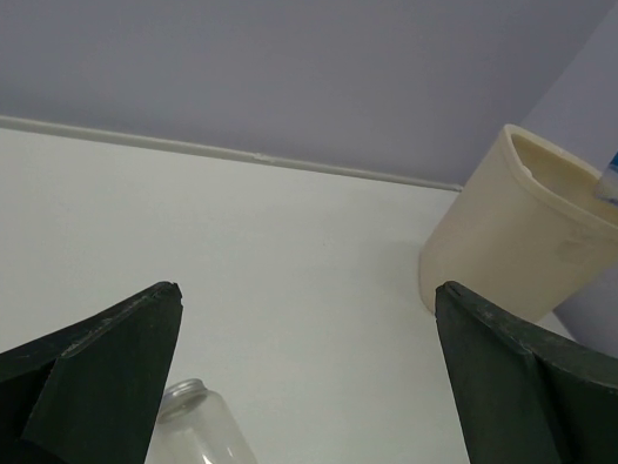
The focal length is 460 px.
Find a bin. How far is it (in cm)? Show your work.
Location: (511, 243)
Edge pixels: (454, 201), (581, 287)
Apparent size = √((581 - 454)² + (287 - 201)²) = 153 px
True size ≈ 21.2 cm
Distance = focal length × true size / apparent size = 460 × 21.2 / 153 = 63.7 cm
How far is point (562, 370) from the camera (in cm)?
7.6
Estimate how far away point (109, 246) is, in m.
0.550
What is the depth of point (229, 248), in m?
0.633
